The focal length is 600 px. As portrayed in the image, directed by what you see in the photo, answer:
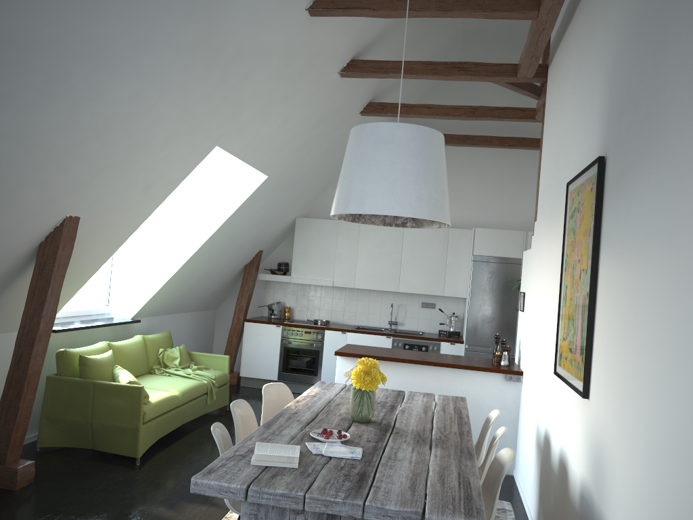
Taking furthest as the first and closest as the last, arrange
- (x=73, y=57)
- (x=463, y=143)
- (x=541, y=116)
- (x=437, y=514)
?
(x=463, y=143) → (x=541, y=116) → (x=73, y=57) → (x=437, y=514)

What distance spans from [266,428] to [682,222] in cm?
219

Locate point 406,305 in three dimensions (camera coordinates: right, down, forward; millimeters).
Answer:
(846, 645, 8480)

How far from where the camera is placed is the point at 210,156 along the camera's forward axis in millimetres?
5432

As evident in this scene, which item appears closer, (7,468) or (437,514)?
(437,514)

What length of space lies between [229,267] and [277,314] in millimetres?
1182

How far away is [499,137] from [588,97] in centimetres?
456

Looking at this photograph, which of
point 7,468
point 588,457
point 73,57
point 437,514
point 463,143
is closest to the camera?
point 437,514

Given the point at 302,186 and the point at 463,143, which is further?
the point at 463,143

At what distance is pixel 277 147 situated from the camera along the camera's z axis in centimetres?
589

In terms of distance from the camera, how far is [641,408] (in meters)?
2.14

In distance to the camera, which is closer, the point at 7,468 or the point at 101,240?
the point at 7,468

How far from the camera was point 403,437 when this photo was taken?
322cm

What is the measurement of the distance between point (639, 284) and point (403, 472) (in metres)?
1.25

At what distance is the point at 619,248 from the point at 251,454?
185cm

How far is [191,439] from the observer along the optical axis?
552cm

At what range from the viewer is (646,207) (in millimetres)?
2262

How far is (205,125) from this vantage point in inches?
178

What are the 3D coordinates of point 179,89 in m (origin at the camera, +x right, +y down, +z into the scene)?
(-1.08, -1.11, 3.90)

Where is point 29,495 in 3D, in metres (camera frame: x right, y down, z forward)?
(-2.09, 1.55, 3.95)

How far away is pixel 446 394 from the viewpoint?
5381 millimetres

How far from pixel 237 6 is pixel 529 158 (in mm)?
5596

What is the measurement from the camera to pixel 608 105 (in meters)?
2.98
